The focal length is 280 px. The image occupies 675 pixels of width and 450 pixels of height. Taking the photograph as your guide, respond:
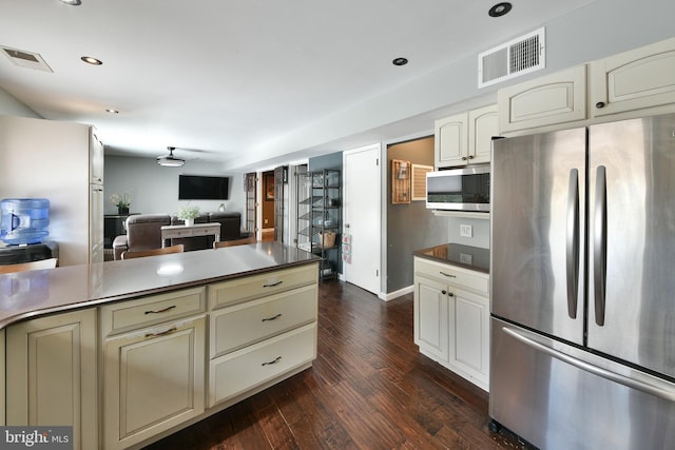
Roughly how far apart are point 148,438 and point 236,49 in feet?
8.44

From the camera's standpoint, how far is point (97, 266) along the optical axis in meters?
1.81

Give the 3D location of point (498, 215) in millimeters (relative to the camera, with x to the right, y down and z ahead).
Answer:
(927, -55, 1586)

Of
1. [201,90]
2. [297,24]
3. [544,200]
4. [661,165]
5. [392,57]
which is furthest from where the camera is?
[201,90]

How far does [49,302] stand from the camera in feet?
3.82

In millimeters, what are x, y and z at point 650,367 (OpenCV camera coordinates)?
(1265, 576, 1113)

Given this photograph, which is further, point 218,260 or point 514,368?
point 218,260

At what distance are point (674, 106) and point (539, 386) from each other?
144cm

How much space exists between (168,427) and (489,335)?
1882mm

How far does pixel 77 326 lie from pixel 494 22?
2.79 meters

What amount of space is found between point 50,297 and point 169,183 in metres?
8.00

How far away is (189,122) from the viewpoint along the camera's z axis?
4.16 m

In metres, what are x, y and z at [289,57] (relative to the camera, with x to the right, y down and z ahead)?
(-0.39, -1.35, 2.22)

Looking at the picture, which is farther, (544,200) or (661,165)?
(544,200)

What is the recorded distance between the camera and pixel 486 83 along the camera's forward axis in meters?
2.00

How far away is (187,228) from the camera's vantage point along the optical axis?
195 inches

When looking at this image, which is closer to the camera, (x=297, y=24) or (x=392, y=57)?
(x=297, y=24)

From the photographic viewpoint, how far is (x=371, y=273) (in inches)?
157

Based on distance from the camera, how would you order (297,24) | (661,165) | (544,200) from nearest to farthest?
(661,165), (544,200), (297,24)

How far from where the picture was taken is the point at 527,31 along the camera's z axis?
1818mm

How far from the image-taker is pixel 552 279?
137cm

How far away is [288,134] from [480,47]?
340 centimetres

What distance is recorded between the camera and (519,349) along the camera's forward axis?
1.50m
